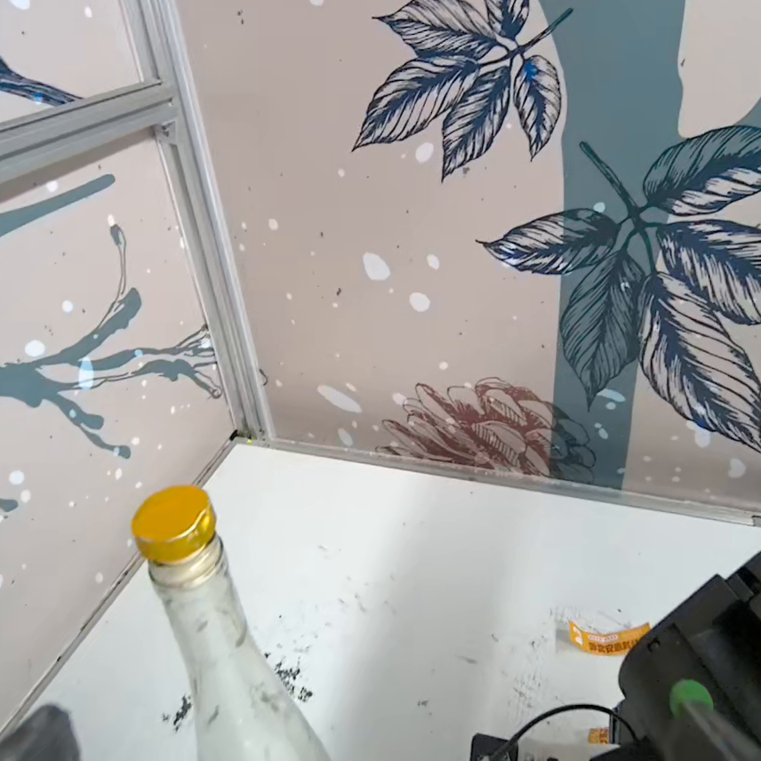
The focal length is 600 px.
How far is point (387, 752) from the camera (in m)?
0.478
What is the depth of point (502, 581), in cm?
59.8
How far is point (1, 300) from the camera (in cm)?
52.8
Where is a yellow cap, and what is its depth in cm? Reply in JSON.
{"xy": [172, 519], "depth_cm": 22.0}
